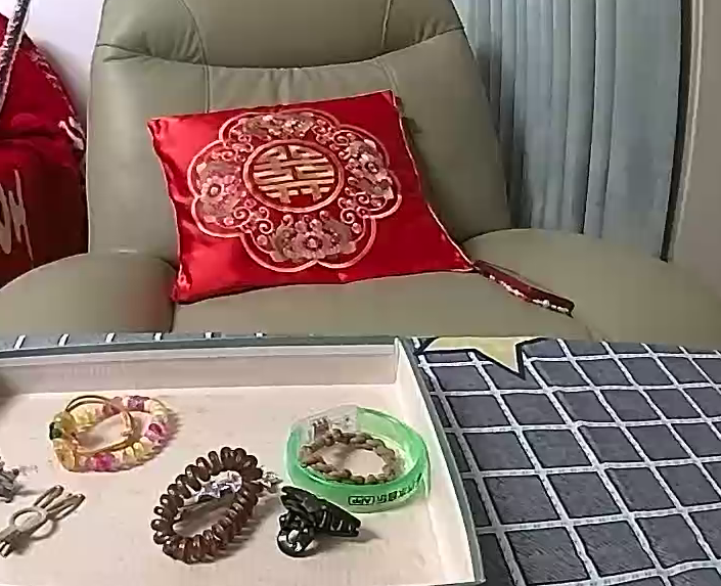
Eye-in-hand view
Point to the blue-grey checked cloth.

(x=685, y=556)

